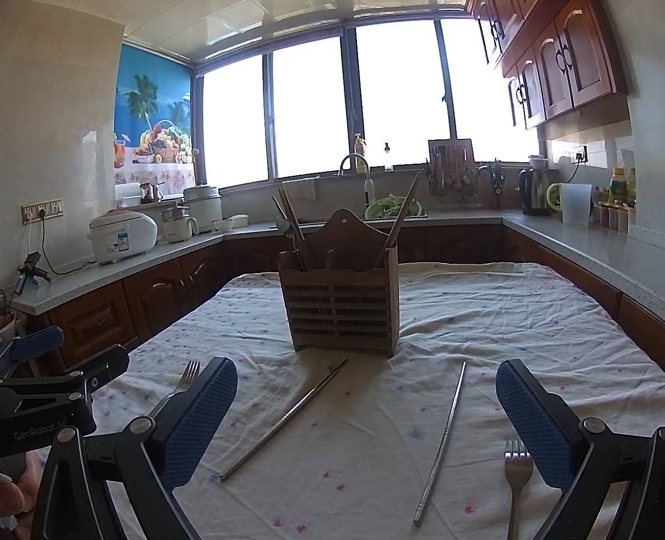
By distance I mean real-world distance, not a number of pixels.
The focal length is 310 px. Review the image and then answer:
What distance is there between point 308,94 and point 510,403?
7.860 feet

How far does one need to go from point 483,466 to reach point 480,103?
2.19 meters

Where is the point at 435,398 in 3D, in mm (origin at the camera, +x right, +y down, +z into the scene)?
(102, 132, 286)

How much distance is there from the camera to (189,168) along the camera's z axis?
2.27 m

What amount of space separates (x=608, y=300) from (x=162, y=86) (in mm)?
2741

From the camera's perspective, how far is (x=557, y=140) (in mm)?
1464

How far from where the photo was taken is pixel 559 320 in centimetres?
37.7

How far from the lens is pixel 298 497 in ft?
0.62

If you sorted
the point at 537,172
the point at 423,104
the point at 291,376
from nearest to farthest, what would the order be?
the point at 291,376 → the point at 537,172 → the point at 423,104

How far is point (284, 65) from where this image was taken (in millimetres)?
2034

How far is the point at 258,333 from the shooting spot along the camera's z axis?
0.49 metres

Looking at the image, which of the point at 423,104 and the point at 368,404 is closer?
the point at 368,404

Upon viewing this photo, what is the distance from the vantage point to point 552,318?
38.8 cm

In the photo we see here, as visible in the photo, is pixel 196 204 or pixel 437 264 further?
pixel 196 204

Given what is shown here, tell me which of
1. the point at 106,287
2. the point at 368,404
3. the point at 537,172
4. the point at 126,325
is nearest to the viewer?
the point at 368,404

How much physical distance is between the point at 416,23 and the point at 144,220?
2185 millimetres

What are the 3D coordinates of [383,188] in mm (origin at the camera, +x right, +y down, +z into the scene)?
(311, -508, 1865)

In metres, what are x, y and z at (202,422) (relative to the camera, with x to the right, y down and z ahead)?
(-0.040, 0.045, 0.079)

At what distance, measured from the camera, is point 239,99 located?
217.9 cm

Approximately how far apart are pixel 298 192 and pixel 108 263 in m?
1.27

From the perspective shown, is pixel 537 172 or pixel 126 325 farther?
pixel 537 172

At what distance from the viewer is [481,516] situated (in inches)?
5.64

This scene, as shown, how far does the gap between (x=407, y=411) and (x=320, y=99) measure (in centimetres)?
224.6
